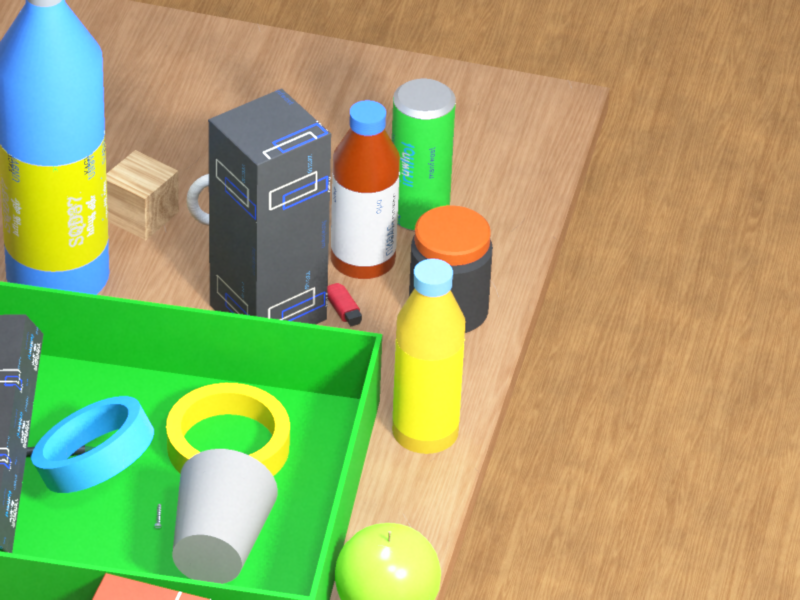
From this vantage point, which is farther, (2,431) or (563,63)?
(563,63)

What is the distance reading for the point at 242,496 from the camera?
2674mm

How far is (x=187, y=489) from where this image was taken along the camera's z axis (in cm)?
268.6

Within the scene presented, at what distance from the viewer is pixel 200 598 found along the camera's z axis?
8.492 ft

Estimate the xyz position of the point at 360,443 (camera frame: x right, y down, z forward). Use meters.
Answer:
(-0.031, 0.114, 2.756)

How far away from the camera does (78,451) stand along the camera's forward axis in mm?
2790

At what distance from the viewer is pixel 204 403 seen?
2821 millimetres

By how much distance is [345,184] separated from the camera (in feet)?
9.534

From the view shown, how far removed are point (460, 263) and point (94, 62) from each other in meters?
0.343

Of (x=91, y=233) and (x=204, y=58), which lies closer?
(x=91, y=233)

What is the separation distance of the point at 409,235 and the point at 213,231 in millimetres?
214

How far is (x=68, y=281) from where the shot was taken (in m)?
2.914

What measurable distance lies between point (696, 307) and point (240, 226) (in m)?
1.149

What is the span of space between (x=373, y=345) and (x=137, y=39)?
1.737 feet

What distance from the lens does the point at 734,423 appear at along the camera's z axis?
374.2 centimetres

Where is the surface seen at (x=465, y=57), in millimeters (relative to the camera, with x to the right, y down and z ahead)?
(79, -293, 4200)

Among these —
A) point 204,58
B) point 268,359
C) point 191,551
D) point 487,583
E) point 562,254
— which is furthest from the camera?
point 562,254
